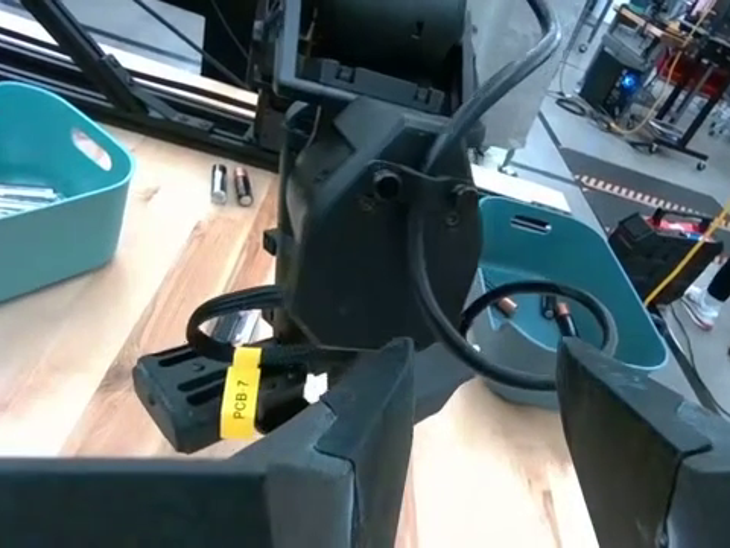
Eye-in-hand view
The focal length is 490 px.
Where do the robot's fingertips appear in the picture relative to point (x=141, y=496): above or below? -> above
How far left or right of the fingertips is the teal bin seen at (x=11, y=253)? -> left 10 in
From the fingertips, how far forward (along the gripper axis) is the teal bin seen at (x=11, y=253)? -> approximately 7 in
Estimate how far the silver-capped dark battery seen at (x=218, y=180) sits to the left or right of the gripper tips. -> left 9 in
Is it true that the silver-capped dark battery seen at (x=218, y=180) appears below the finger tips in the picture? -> no
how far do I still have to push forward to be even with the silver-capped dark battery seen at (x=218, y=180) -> approximately 15 in
